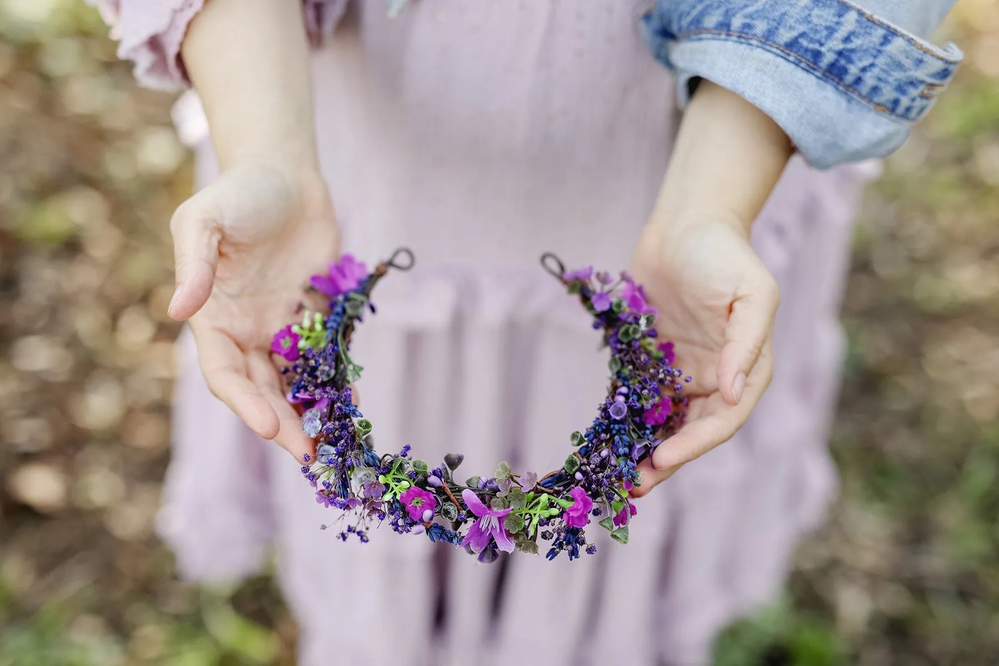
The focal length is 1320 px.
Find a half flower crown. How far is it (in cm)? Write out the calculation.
Location: (501, 492)
Edges: (304, 419), (672, 432)
Span in pixels = sqrt((672 - 304)**2 + (432 - 419)**2) = 368 px
True span ~ 17.3 cm
Distance from the camera = focal length * true span / span in pixels = 1320 * 17.3 / 368 = 62.1 cm
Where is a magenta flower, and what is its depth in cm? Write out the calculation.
Location: (485, 524)
Edges: (465, 488), (509, 552)
Span in pixels = sqrt((509 - 465)**2 + (552 - 488)**2) = 78 px
True span ~ 3.5 cm
Distance from the camera = focal length * true span / span in pixels = 1320 * 3.5 / 78 = 59.2 cm
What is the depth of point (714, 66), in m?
0.63
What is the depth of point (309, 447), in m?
0.62
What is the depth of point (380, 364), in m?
0.78
